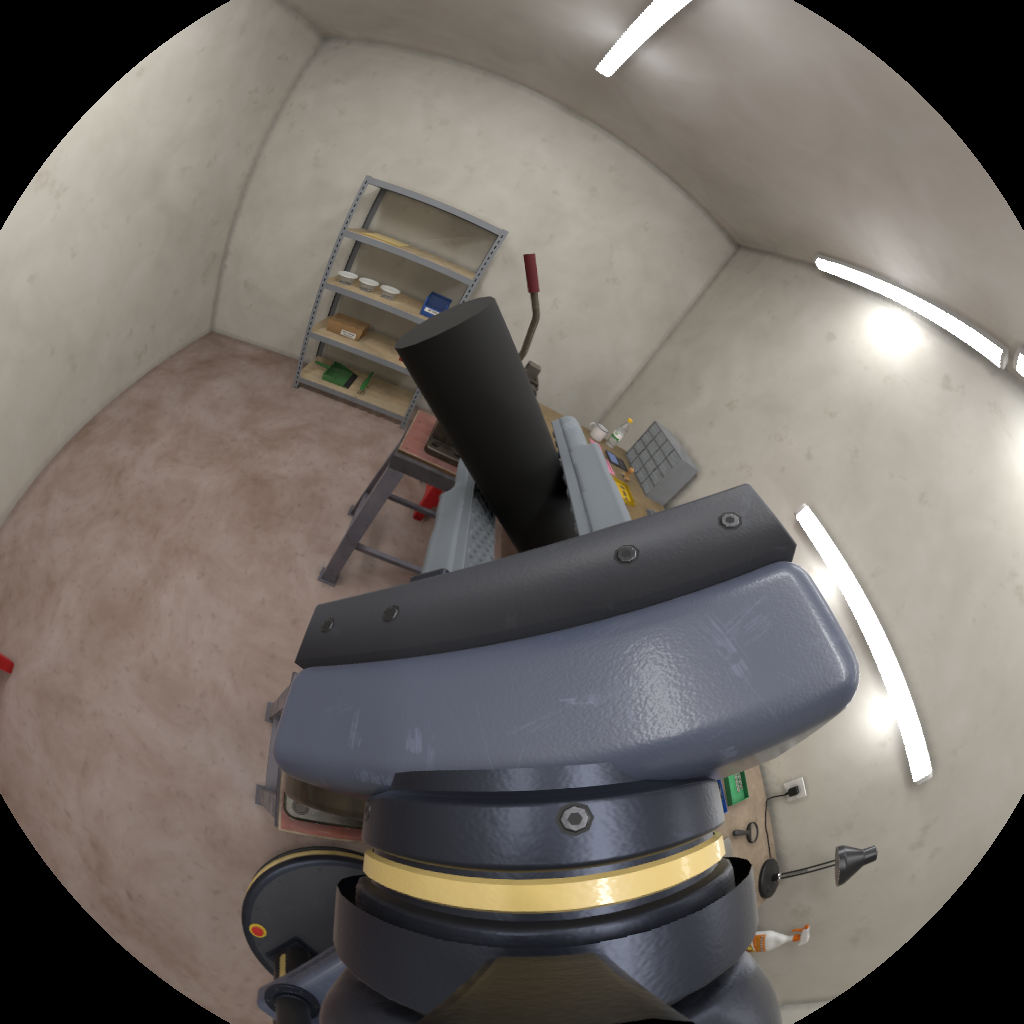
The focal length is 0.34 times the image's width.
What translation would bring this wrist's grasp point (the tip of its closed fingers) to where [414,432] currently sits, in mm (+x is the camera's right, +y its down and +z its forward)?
(-349, -254, 1034)

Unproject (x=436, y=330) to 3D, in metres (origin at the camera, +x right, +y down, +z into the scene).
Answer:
(-0.019, -0.046, 0.080)

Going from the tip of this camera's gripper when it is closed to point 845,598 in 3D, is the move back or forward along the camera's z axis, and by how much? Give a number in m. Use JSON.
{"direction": "forward", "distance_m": 0.694}

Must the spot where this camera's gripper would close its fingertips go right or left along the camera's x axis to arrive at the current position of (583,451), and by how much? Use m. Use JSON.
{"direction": "right", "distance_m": 0.019}

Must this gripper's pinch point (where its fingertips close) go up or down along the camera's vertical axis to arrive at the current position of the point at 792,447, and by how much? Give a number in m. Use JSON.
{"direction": "up", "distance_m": 0.273}

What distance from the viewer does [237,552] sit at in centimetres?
119.6

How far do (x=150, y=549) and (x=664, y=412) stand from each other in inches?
116.93

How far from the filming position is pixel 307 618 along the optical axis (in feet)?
4.009

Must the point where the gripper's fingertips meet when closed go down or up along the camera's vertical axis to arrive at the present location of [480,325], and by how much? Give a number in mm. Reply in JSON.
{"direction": "up", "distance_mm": 20}

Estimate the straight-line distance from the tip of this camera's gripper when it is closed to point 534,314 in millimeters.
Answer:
866

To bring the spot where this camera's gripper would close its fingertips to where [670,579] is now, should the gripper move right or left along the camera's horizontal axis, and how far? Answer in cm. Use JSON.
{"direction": "right", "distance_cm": 2.1}

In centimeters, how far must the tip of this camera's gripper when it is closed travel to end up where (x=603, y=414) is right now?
290.9

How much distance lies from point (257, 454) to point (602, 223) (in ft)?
8.454

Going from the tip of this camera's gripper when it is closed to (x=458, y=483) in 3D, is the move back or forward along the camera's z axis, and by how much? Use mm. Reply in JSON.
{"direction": "back", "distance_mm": 22}

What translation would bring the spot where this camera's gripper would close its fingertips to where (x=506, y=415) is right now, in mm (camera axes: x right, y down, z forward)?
(-6, 0, -58)

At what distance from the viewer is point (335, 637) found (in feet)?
0.236

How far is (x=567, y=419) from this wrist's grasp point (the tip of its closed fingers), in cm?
2.6

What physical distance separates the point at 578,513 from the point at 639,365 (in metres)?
2.878

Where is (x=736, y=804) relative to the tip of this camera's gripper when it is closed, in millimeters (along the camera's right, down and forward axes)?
(740, 996, 552)

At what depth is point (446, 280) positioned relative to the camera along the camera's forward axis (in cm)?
201.3
